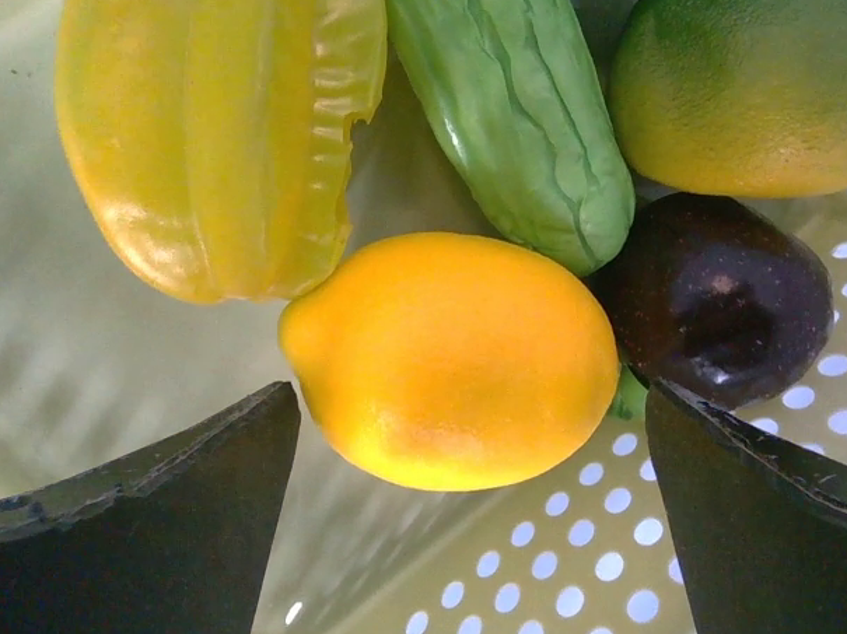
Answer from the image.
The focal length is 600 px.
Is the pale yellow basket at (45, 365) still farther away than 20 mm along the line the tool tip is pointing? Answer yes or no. no
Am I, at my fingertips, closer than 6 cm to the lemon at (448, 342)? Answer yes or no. yes
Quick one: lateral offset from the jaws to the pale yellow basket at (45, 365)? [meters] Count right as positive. -0.112
